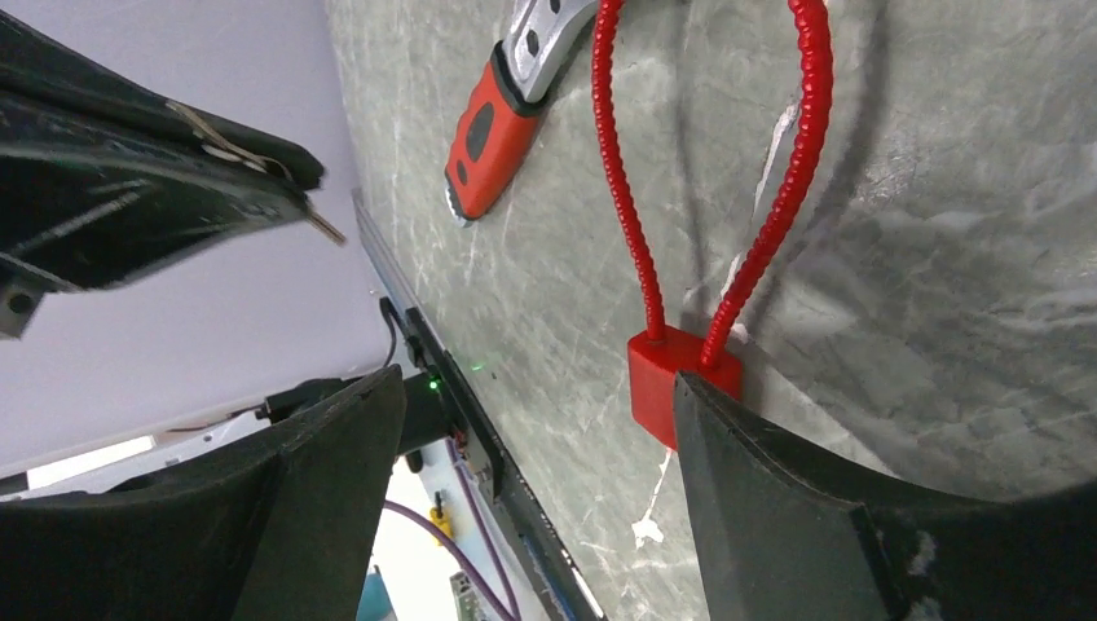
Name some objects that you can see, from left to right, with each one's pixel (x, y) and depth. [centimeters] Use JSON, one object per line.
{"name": "red handled wrench", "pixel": [497, 128], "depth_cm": 22.2}
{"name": "red block with loop", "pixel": [653, 366], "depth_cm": 16.6}

